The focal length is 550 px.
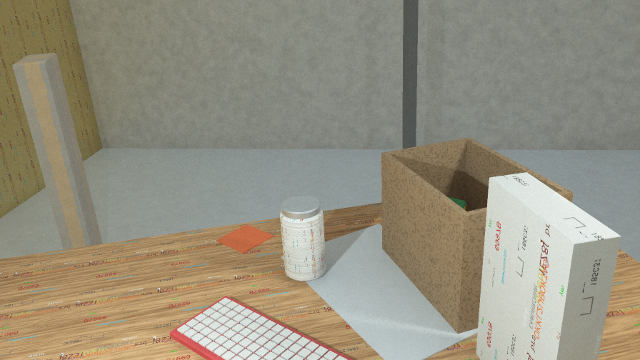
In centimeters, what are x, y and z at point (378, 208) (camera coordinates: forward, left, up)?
(135.7, -14.4, -7.1)

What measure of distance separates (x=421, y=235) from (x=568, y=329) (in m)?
0.375

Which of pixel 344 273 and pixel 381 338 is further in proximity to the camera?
pixel 344 273

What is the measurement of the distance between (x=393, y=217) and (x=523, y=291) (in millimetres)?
410

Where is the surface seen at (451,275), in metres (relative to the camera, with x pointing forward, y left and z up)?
(0.898, -0.215, -0.156)

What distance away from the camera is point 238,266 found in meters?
1.150

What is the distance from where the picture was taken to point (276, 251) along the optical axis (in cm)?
119.5

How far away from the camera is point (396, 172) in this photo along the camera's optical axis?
3.396 ft

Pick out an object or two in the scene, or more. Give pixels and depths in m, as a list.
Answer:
- jar (303, 238): 1.034 m
- box (542, 275): 0.651 m
- tile (245, 238): 1.248 m

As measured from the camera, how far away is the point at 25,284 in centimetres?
112.9

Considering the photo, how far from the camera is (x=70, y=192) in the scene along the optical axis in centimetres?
240.5

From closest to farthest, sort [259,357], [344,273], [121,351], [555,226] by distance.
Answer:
[555,226] < [259,357] < [121,351] < [344,273]

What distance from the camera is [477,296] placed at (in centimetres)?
89.8

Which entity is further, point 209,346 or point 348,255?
point 348,255

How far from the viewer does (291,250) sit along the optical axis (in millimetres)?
1051

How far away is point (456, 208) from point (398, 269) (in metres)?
0.287

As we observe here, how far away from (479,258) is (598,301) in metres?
0.255

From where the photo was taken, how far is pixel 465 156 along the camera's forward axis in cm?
114.4
